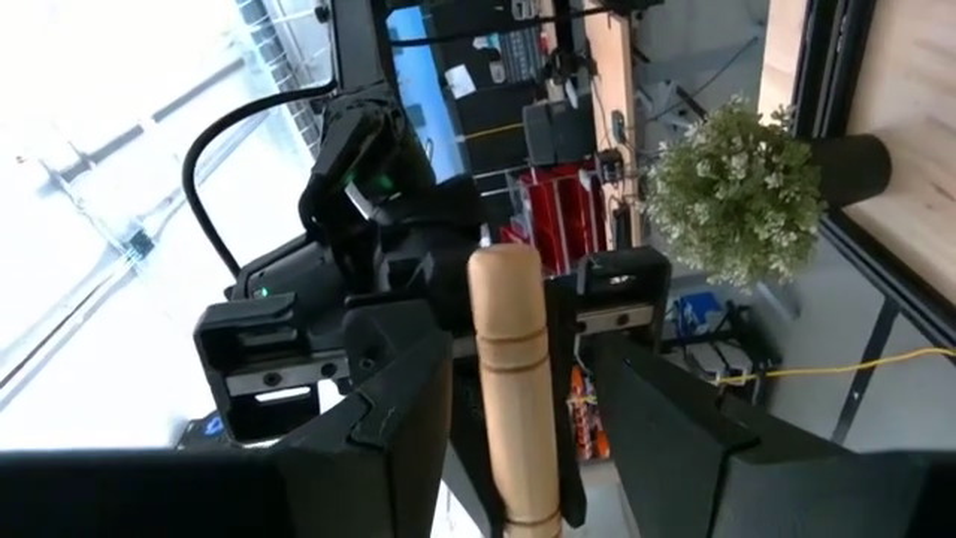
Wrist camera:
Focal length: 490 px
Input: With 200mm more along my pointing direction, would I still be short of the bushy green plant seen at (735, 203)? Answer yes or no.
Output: Yes
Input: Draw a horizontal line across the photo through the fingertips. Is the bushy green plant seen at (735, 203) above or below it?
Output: Above
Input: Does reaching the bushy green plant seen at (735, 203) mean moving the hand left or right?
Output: Right
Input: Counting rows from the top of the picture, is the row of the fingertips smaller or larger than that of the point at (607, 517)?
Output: Smaller
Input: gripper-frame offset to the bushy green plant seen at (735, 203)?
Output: Right: 225mm; down: 37mm; forward: 348mm
